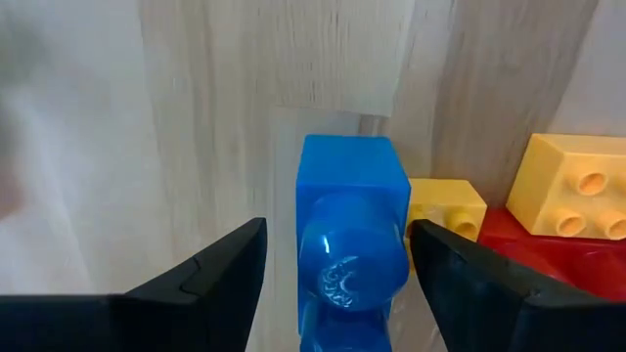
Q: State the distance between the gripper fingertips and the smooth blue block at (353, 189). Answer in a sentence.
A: The distance from the fingertips to the smooth blue block at (353, 189) is 28mm.
